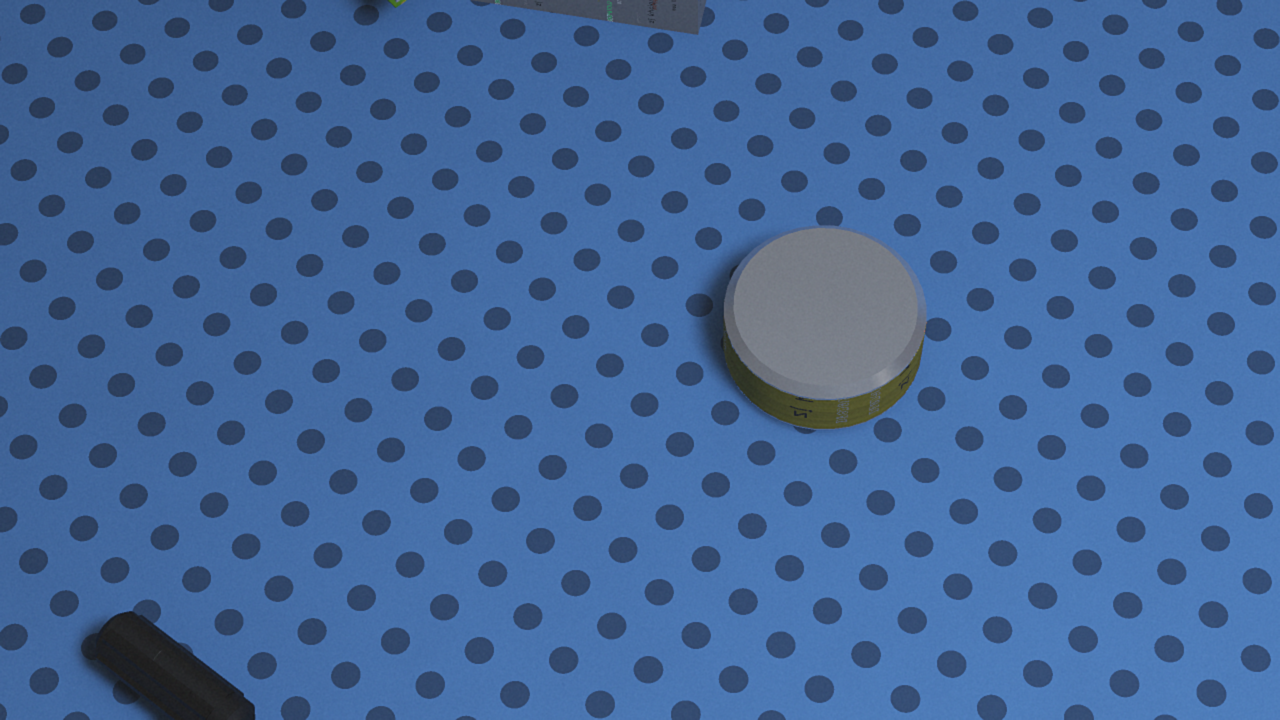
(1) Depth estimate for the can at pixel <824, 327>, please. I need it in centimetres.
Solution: 110.6
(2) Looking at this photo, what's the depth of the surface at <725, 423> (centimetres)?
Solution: 112.4
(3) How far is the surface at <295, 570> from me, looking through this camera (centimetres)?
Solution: 109.4
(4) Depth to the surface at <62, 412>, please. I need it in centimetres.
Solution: 113.3
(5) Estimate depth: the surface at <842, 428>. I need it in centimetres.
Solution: 111.7
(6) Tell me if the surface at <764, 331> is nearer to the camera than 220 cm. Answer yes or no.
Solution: Yes.
